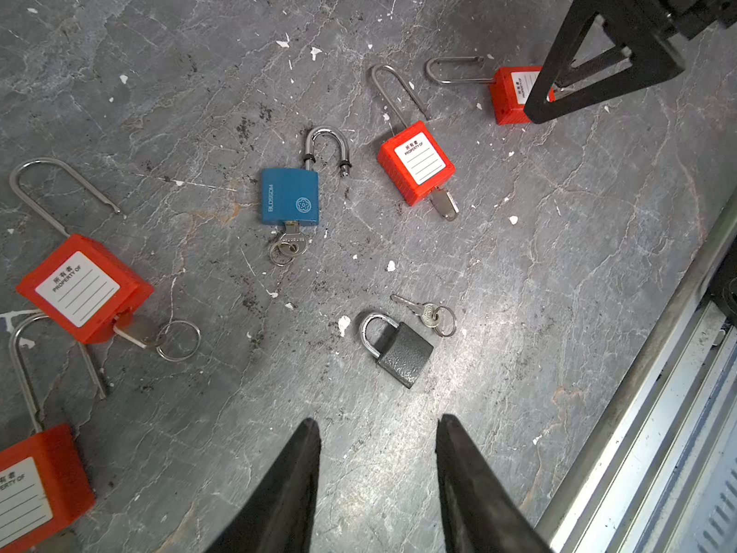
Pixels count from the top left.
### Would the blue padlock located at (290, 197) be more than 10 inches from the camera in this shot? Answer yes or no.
No.

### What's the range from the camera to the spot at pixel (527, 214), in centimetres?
25.4 centimetres.

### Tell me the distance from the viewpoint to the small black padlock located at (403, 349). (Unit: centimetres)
20.9 centimetres.

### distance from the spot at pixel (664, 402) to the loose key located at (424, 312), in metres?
0.221 metres.

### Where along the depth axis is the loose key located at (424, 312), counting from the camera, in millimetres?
225 millimetres.

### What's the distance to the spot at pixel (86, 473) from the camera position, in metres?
0.182 metres.

